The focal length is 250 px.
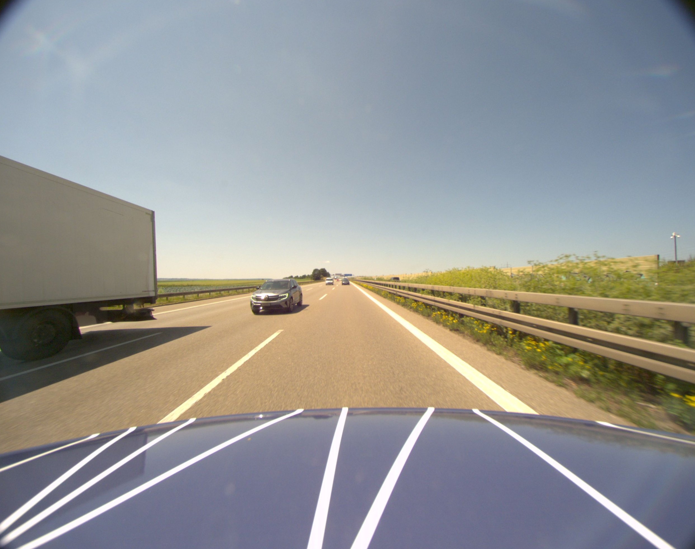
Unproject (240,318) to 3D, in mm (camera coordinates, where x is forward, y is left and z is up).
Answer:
(11238, 4777, -1956)

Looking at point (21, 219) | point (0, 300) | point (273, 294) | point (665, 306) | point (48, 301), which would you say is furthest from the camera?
point (273, 294)

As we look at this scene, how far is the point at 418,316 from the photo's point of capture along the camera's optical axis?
10.1 metres

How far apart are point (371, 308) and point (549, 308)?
9.33 meters

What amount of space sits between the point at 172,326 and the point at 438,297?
10652mm

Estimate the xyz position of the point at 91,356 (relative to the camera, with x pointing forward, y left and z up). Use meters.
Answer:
(5.98, 6.12, -1.95)

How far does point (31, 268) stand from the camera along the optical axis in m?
5.17

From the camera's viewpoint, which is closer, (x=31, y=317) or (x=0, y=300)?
(x=0, y=300)

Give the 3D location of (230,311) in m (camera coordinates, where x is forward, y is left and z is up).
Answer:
(14.13, 6.56, -2.08)

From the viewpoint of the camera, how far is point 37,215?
5.30 meters

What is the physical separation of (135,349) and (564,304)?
32.0 feet

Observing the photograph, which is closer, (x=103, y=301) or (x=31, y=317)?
(x=31, y=317)

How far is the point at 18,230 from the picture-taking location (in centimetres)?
497

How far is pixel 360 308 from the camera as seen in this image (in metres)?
13.6

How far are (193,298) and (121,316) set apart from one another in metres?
14.9

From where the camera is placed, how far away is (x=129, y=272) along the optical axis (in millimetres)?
7518

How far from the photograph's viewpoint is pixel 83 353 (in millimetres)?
6200

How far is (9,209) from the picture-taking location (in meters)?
4.86

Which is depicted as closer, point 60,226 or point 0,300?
point 0,300

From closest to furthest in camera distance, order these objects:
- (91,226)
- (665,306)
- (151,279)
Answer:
1. (665,306)
2. (91,226)
3. (151,279)

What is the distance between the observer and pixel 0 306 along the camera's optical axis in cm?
465

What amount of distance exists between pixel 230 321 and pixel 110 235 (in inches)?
197

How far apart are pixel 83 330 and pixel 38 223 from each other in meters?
2.64
